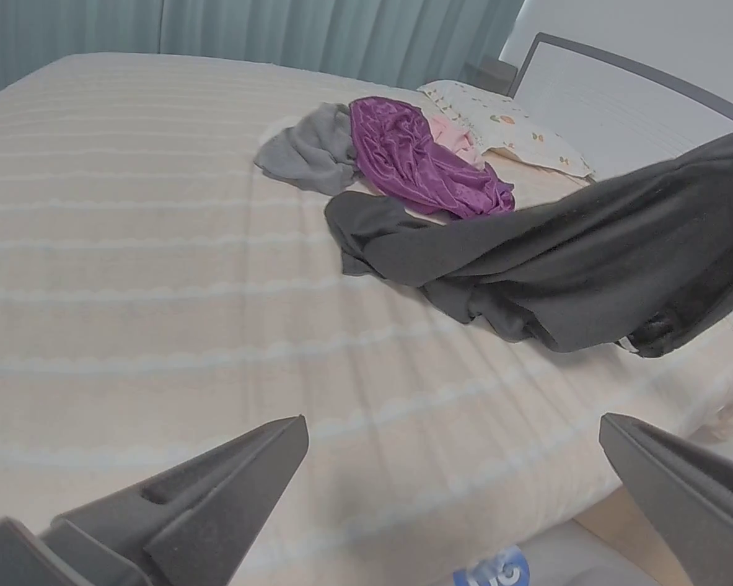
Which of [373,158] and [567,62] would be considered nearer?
[373,158]

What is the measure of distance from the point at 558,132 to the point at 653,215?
1.113 metres

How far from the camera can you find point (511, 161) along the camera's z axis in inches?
31.84

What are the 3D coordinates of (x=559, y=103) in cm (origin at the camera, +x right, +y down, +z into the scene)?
(71.4, -74.5, 96.4)

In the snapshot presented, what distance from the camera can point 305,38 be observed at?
126.9 centimetres

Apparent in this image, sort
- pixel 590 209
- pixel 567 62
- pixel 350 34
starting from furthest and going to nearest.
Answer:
1. pixel 350 34
2. pixel 567 62
3. pixel 590 209

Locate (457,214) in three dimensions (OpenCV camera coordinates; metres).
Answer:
(0.132, -0.118, 0.454)

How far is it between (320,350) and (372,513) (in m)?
0.142

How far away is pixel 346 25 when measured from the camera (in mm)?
1239

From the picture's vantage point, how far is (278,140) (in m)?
0.490

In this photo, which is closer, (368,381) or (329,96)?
(368,381)

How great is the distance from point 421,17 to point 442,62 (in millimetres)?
283

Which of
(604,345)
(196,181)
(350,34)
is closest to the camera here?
(604,345)

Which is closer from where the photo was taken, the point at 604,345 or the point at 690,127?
the point at 604,345

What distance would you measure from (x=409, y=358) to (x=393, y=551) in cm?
16.3

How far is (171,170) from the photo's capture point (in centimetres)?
44.6

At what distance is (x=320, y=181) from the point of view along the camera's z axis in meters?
0.458

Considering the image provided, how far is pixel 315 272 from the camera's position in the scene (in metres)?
0.362

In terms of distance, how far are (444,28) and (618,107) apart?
105.4 centimetres

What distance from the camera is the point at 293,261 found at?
36.7 cm

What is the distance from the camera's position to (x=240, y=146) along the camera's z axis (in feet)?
1.745

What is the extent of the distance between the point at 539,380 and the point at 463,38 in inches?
71.12

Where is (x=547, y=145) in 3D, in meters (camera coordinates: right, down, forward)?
(0.538, -0.457, 0.815)
